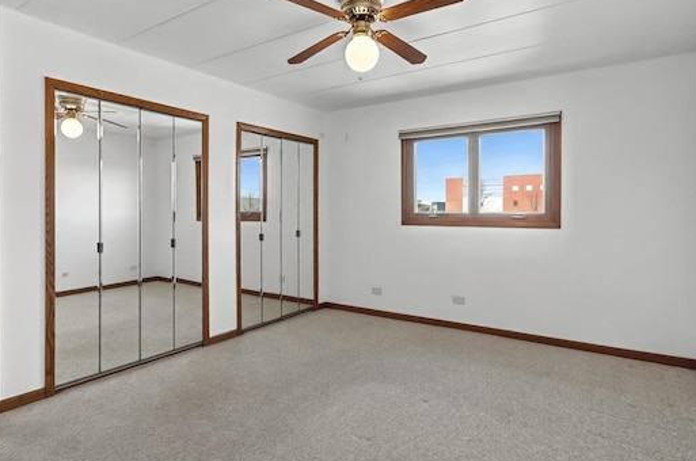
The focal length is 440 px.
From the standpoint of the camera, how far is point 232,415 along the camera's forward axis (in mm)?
2794

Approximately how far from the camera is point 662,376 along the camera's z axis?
11.8ft

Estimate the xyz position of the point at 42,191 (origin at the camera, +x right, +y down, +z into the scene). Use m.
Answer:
(-2.08, -0.26, 2.92)

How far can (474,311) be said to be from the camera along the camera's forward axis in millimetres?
4803

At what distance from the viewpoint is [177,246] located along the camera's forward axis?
3.87m

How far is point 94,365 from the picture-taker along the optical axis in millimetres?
3348

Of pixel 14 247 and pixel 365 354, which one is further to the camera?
pixel 365 354

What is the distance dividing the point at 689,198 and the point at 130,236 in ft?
15.1

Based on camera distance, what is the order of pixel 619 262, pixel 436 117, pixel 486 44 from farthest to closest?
pixel 436 117
pixel 619 262
pixel 486 44

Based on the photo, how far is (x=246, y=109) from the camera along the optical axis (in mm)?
4561

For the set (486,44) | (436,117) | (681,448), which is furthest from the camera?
(436,117)

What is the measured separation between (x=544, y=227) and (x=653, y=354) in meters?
1.37

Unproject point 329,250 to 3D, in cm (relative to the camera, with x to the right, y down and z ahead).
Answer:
(-26, 25, 583)

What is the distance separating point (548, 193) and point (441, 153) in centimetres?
123

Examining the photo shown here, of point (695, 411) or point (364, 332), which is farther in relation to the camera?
point (364, 332)

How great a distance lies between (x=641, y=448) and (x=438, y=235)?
2774 millimetres

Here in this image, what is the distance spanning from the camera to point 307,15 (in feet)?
9.35

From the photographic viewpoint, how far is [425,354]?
4.06 meters

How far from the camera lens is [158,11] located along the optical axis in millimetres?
2790

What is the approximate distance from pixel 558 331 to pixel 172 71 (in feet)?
14.1

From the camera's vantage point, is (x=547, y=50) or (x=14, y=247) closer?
(x=14, y=247)

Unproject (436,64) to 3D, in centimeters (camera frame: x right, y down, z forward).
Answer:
(77, -147, 387)

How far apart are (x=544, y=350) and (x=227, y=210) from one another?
3.29 m
